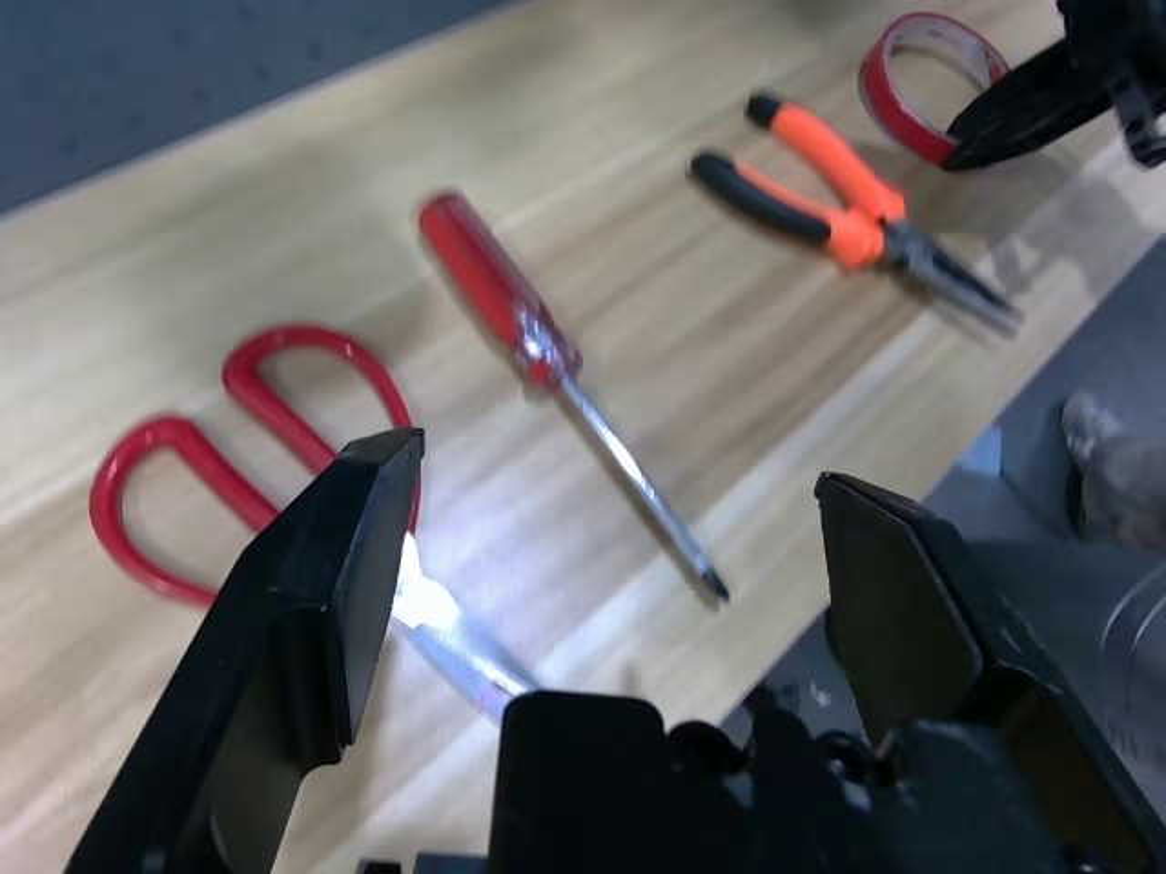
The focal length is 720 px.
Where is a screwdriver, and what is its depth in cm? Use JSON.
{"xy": [456, 232], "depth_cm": 26.7}
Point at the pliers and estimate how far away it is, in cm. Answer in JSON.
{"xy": [864, 235], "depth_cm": 30.7}
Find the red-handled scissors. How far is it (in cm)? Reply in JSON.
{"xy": [456, 645], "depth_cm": 22.6}
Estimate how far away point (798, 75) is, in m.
0.357
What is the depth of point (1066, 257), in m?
0.331
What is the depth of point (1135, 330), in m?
1.099
